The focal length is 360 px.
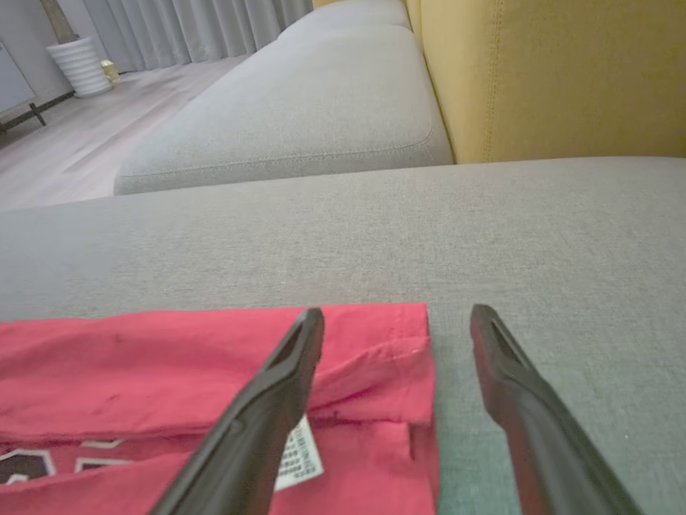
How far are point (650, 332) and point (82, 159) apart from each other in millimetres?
2250

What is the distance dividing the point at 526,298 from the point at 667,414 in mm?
91

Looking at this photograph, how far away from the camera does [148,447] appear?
170 mm

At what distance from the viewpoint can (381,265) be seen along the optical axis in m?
0.25

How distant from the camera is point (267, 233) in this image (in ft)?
1.03

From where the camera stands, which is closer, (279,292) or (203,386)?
(203,386)

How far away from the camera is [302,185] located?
39.4 centimetres

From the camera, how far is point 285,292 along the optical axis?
0.25m

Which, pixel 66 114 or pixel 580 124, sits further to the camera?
pixel 66 114

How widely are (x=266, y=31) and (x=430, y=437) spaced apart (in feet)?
12.96

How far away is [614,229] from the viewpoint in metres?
0.25

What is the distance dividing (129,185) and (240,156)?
19.0 centimetres

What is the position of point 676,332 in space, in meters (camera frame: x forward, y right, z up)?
(0.172, 0.182, -0.040)

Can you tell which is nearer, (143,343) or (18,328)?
(143,343)

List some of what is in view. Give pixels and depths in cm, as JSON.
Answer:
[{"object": "white tag", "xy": [300, 459], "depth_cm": 14.4}]

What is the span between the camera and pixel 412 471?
0.446 feet

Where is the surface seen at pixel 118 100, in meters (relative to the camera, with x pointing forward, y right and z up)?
(2.818, -1.559, 1.094)

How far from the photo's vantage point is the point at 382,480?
13.8 centimetres
